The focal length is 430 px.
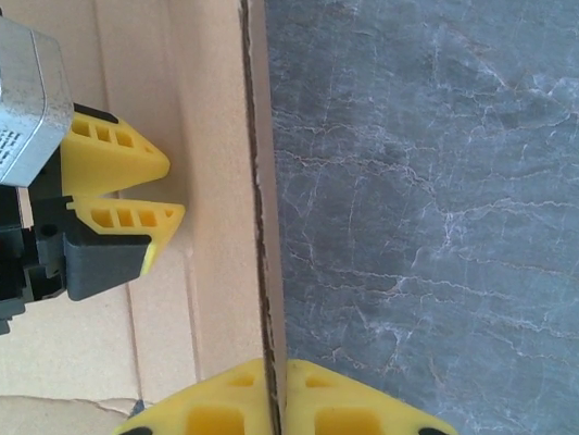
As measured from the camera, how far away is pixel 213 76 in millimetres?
255

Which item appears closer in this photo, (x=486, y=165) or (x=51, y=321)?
(x=486, y=165)

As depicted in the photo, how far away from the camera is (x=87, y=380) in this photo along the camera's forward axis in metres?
0.29

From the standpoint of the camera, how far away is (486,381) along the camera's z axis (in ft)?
0.79

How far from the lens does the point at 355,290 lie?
0.817 feet

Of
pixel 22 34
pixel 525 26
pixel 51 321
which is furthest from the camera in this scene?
pixel 51 321

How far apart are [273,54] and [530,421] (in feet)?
0.83

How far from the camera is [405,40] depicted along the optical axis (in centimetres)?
22.7

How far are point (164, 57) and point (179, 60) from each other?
1.0 cm

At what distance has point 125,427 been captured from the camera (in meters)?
0.06

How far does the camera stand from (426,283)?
0.24 meters

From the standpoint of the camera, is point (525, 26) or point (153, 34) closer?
point (525, 26)

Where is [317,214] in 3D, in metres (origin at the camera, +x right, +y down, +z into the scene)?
(0.016, -0.002, 0.248)

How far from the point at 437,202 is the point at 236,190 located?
11.7 cm

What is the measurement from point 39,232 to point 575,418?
28.7 centimetres

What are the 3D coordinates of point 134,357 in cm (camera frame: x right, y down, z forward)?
(-10.5, 9.4, 28.2)

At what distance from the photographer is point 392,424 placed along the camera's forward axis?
65 millimetres

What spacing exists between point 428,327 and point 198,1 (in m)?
0.23

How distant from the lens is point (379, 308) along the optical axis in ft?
0.81

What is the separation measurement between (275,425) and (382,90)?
0.20 metres

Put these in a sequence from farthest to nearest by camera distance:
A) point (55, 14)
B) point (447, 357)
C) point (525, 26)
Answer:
point (55, 14)
point (447, 357)
point (525, 26)

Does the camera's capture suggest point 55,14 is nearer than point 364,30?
No

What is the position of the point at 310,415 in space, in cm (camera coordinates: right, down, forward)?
(0.3, 3.2, 6.8)
